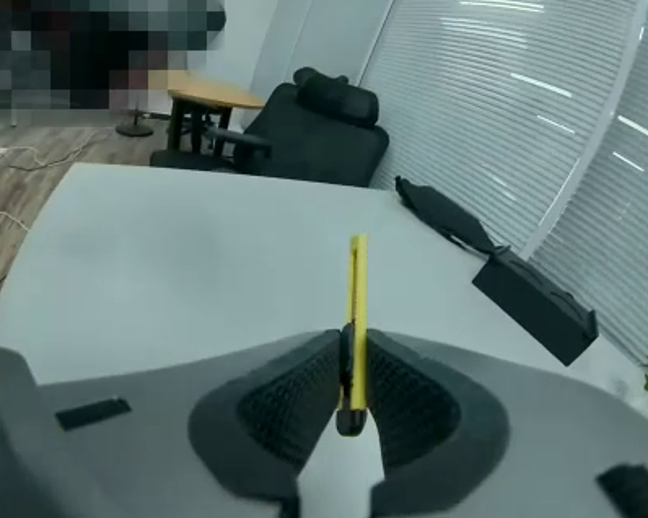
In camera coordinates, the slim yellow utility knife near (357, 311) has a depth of 119 millimetres.
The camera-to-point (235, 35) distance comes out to 2050 millimetres.
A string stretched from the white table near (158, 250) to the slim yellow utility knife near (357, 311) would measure 258 millimetres.
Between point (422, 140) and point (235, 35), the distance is 2798 millimetres.
